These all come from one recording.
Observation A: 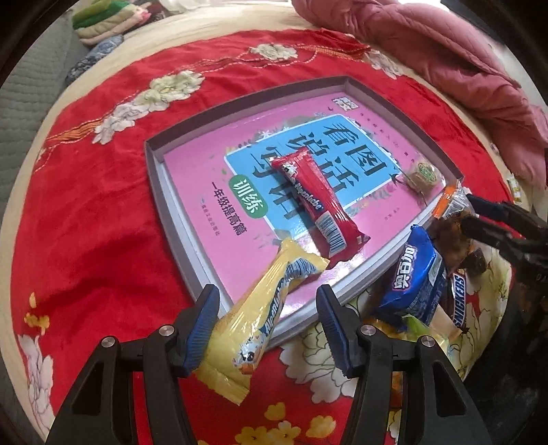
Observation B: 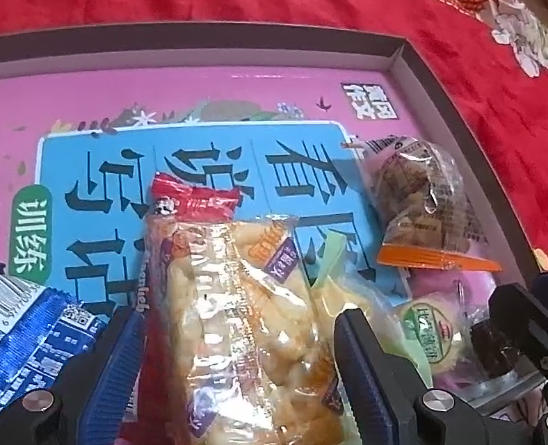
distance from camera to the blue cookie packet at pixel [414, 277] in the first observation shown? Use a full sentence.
Looking through the camera, the blue cookie packet at pixel [414, 277] in the first observation shown is about 10.8 cm away.
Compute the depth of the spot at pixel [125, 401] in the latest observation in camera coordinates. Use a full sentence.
Along the camera's viewing axis, the spot at pixel [125, 401] in the latest observation is 9.2 cm out.
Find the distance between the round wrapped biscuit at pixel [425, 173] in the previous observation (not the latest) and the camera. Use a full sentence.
Along the camera's viewing axis, the round wrapped biscuit at pixel [425, 173] in the previous observation (not the latest) is 17.2 cm out.
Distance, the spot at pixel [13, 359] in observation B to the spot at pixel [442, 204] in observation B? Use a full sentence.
The direct distance between the spot at pixel [13, 359] in observation B and the spot at pixel [442, 204] in observation B works out to 18.0 cm.
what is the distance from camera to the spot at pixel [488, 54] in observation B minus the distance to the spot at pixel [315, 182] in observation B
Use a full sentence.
With the spot at pixel [315, 182] in observation B set to zero depth, the spot at pixel [488, 54] in observation B sits at 12.2 cm.
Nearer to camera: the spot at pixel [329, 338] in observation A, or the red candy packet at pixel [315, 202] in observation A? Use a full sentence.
Between the spot at pixel [329, 338] in observation A and the red candy packet at pixel [315, 202] in observation A, the one closer to the camera is the spot at pixel [329, 338] in observation A.
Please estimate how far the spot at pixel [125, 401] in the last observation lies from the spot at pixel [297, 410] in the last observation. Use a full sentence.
The distance separating the spot at pixel [125, 401] in the last observation and the spot at pixel [297, 410] in the last observation is roughly 4.6 cm.
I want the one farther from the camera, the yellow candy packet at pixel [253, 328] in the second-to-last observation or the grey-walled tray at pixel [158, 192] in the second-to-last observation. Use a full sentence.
Comparing how far the yellow candy packet at pixel [253, 328] in the second-to-last observation and the grey-walled tray at pixel [158, 192] in the second-to-last observation are from the camera, the farther is the grey-walled tray.
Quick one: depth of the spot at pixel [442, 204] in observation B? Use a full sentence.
Seen from the camera, the spot at pixel [442, 204] in observation B lies at a depth of 18.4 cm.
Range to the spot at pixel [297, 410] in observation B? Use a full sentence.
The estimated depth of the spot at pixel [297, 410] in observation B from the camera is 10.9 cm.
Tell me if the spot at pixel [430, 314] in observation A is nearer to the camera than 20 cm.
yes
